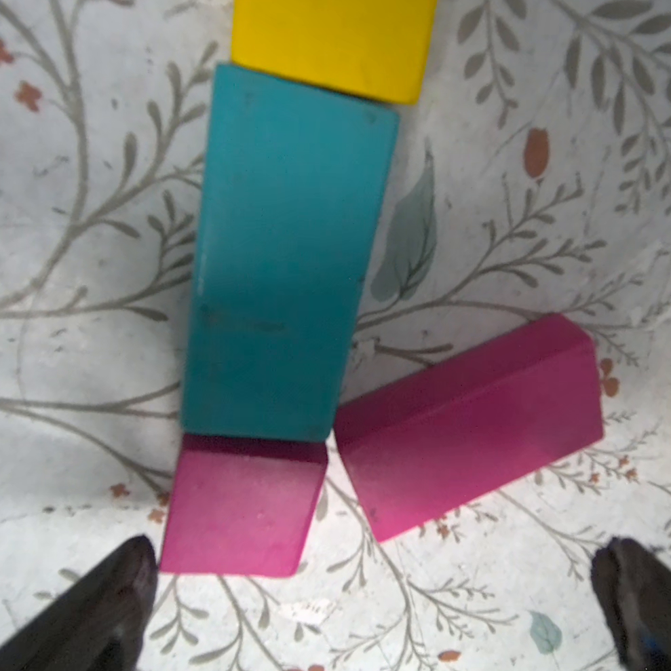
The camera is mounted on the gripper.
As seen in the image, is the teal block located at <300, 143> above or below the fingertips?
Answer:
above
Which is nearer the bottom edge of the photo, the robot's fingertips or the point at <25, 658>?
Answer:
the point at <25, 658>
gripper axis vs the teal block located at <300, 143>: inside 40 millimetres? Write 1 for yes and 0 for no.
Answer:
0
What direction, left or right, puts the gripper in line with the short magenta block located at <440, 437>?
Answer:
right
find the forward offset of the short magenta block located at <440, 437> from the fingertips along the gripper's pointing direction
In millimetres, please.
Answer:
14
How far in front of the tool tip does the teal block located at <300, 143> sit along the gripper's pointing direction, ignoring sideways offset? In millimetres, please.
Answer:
11
